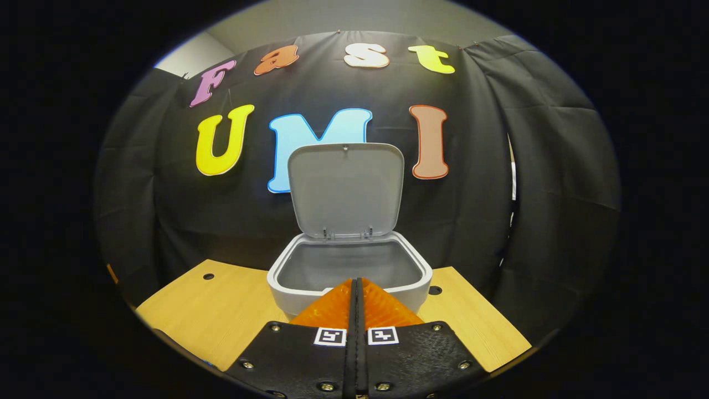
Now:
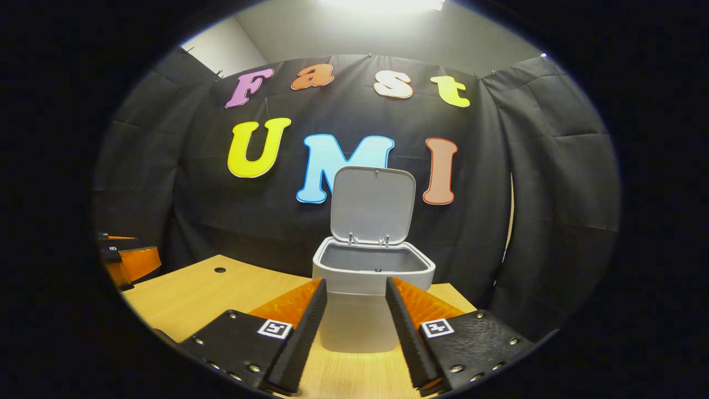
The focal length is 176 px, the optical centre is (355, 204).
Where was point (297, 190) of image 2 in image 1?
[268, 180]
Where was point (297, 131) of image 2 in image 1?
[263, 117]
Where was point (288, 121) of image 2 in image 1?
[251, 107]
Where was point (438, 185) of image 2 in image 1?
[429, 157]
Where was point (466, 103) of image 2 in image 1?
[451, 70]
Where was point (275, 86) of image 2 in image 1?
[237, 75]
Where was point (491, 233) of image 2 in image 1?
[493, 209]
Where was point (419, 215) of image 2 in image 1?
[411, 192]
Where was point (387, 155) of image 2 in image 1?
[365, 128]
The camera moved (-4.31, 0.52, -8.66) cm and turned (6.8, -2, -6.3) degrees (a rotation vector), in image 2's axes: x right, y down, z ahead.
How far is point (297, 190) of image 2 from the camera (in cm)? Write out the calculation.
In image 1: (268, 180)
Lens distortion: too large to triangulate
Depth by eye ≈ 62.6 cm
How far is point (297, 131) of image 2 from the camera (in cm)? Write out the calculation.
In image 1: (263, 117)
Lens distortion: too large to triangulate
Depth by eye ≈ 61.6 cm
